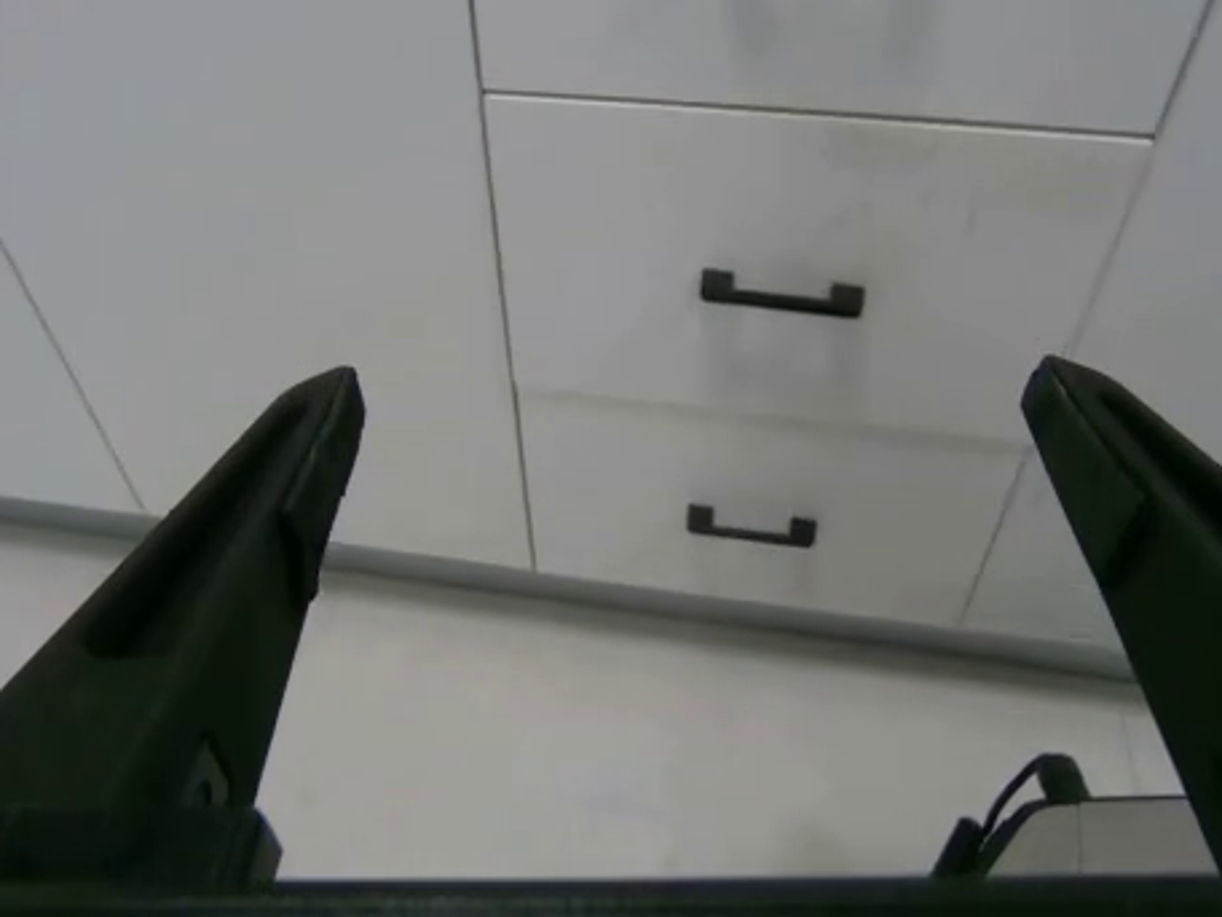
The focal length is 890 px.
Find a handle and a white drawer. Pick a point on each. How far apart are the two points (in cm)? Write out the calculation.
Handle: at (845, 298), depth ≈ 53.4 cm
White drawer: at (941, 215), depth ≈ 50.4 cm
Offset across the image ≈ 6.4 cm
Depth offset = 53.4 - 50.4 = 3.0 cm
Total distance = √(offset across the image² + depth offset²) = √(6.4² + 3.0²) = 7.1 cm
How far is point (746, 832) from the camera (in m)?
0.714
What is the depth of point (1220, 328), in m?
0.526
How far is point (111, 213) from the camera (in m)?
0.603
